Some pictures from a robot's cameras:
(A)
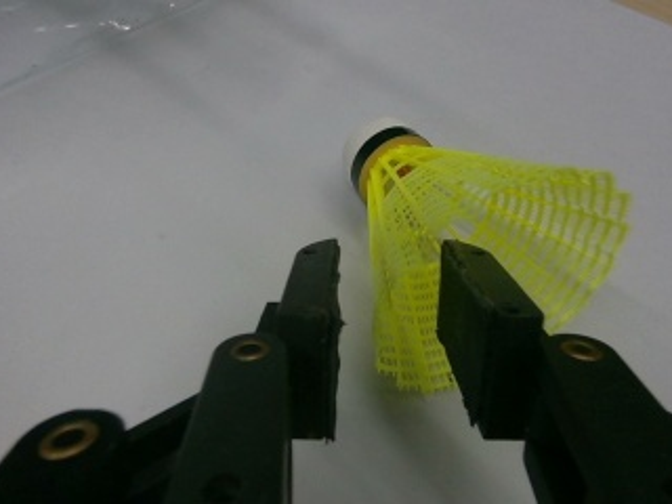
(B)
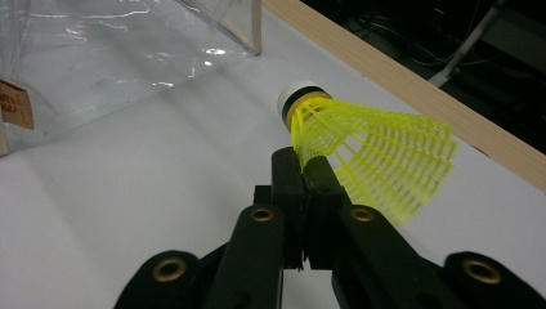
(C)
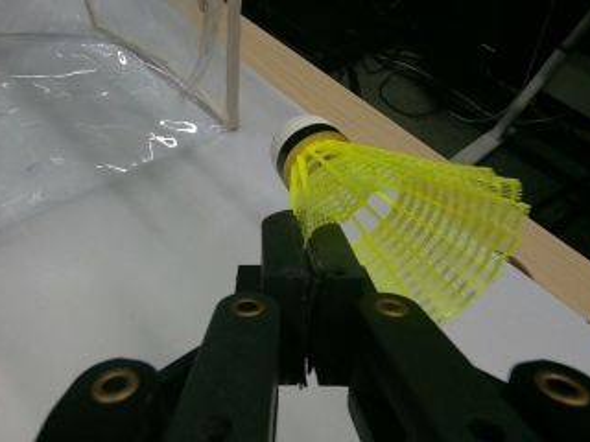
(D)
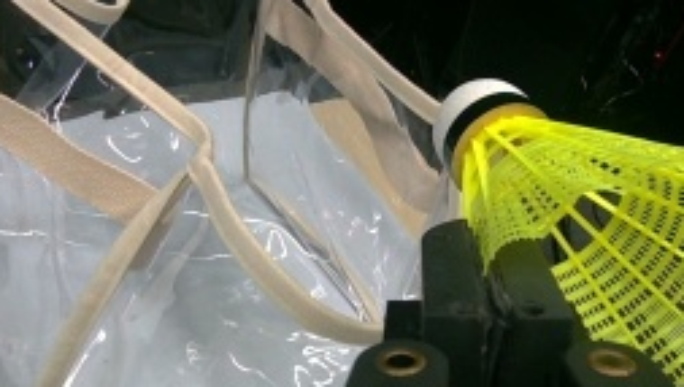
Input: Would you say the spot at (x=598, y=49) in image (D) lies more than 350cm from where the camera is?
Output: no
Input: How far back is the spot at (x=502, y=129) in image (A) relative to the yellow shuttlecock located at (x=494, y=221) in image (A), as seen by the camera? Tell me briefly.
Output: 5.4cm.
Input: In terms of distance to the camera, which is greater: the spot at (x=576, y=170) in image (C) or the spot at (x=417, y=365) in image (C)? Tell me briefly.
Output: The spot at (x=576, y=170) in image (C) is the farther one.
